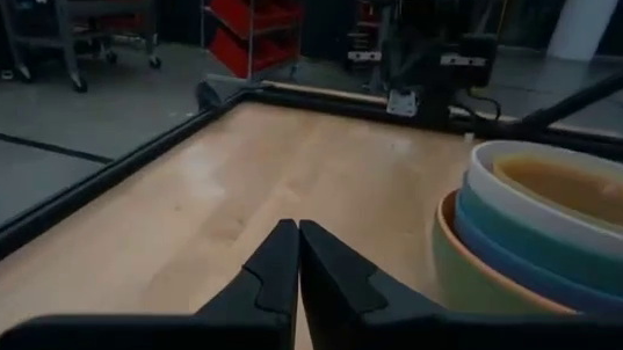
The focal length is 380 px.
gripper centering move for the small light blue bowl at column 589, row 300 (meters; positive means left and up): (-0.167, -0.081)
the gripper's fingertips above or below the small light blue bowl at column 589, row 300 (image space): above
